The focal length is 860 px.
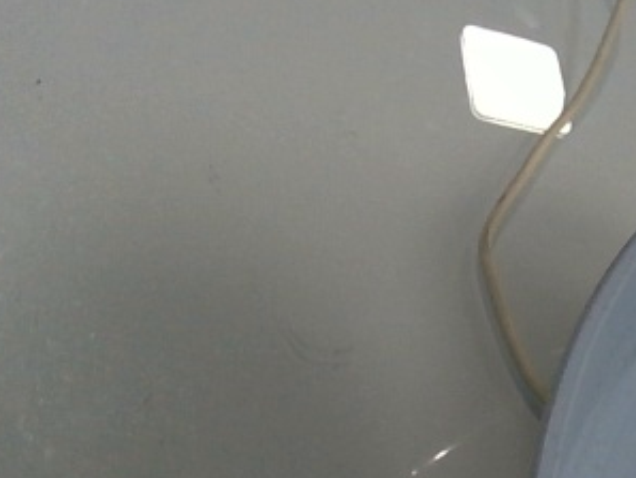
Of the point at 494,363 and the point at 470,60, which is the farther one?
the point at 470,60

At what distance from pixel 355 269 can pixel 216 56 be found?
0.457 feet

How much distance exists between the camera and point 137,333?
0.37 m

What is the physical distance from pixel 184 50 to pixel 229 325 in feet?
0.53

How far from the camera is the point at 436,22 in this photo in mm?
550

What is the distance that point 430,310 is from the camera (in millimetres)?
427

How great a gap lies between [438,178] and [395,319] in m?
0.10

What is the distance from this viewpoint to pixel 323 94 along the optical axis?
1.584 feet

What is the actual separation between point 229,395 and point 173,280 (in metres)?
0.06

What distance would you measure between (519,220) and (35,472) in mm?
288

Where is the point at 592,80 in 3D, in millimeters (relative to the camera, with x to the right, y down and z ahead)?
(183, -106, 569)

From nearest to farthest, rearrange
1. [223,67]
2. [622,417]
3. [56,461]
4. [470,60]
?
[622,417] → [56,461] → [223,67] → [470,60]

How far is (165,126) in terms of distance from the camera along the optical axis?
43.7 centimetres

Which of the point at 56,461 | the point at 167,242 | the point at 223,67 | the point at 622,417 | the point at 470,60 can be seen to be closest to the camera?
the point at 622,417

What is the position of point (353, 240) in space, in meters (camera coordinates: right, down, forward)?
(0.018, 0.001, 0.435)

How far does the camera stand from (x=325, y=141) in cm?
46.5

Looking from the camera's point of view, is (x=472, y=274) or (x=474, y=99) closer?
(x=472, y=274)

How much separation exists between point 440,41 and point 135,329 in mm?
281

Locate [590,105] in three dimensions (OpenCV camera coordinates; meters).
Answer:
(0.179, -0.088, 0.559)

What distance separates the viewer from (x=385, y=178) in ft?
1.52

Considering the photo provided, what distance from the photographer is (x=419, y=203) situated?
18.24 inches

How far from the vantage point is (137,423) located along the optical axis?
347 mm

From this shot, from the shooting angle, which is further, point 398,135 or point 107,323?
point 398,135
